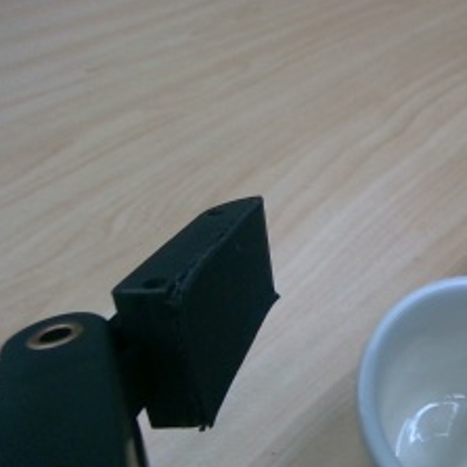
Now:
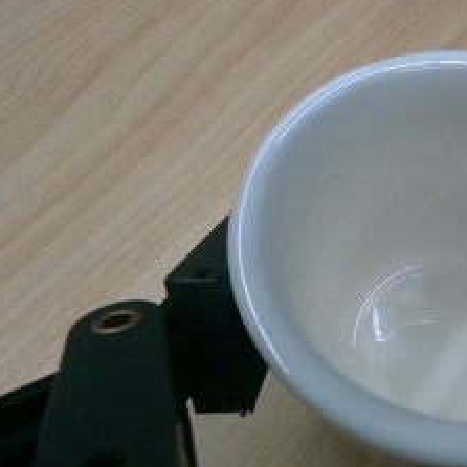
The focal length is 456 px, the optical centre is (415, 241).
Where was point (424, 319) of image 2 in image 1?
[447, 436]
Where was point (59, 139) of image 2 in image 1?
hidden
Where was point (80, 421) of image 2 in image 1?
on the gripper
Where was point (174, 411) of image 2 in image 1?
on the gripper
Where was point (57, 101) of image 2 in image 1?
[179, 230]
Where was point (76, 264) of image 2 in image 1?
hidden
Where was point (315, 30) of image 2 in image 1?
[376, 186]
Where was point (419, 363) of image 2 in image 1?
out of view
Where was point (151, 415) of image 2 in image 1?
on the gripper
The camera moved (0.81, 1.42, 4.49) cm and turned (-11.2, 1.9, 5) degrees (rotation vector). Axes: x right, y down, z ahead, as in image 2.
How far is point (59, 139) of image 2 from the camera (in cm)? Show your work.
Match in image 1: hidden, so can't triangulate
Depth ≈ 15.7 cm
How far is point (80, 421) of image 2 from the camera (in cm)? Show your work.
Match in image 1: it moves with the camera, so can't triangulate
Depth ≈ 5.3 cm
